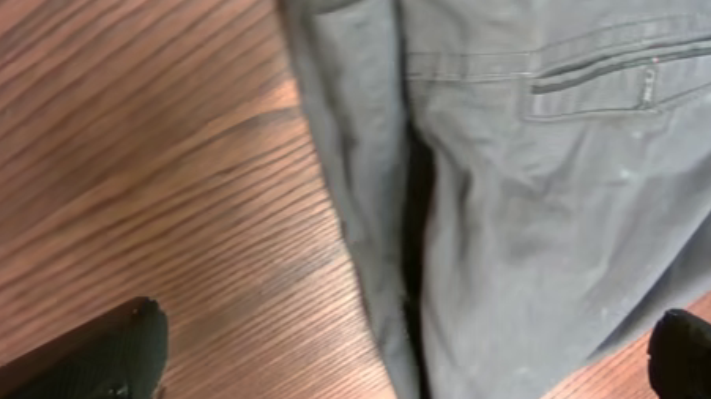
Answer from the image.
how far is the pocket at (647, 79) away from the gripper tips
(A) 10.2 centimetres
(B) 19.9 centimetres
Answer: (B)
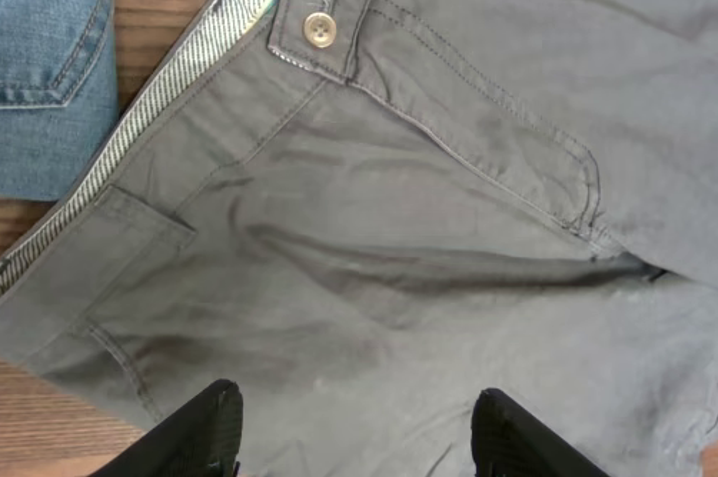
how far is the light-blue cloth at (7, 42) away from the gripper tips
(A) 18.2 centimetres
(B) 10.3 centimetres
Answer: (A)
